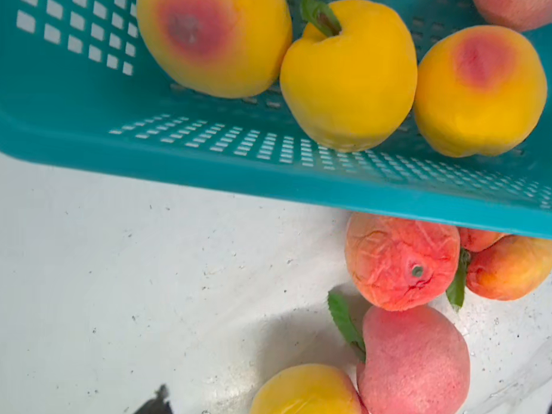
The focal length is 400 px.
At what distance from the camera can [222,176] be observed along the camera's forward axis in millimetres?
170

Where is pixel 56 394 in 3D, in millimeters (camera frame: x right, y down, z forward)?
(-134, 109, 287)

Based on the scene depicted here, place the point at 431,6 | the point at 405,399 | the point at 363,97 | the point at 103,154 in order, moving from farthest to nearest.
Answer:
the point at 431,6
the point at 405,399
the point at 363,97
the point at 103,154

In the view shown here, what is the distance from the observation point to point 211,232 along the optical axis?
277 mm

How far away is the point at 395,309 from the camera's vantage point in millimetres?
226

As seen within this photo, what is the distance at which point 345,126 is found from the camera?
8.11 inches

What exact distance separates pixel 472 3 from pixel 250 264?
22.9cm

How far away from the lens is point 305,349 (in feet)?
0.936

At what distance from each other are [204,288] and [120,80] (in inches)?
5.13

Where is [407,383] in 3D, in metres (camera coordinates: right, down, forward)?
(0.074, 0.091, 0.217)

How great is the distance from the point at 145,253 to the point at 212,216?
0.047 m

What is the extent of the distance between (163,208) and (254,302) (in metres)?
0.083

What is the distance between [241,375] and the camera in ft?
0.941

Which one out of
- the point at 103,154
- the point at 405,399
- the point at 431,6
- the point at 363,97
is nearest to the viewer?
the point at 103,154

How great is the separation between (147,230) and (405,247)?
0.541 feet

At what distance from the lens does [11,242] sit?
277 mm

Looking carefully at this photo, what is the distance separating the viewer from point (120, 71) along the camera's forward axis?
23.7 cm

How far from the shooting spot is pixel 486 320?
0.285 meters

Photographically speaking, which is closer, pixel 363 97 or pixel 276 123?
pixel 363 97

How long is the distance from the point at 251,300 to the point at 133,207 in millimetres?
95

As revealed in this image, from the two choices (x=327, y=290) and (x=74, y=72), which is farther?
(x=327, y=290)

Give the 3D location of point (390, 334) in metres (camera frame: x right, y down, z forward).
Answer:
(0.067, 0.069, 0.226)
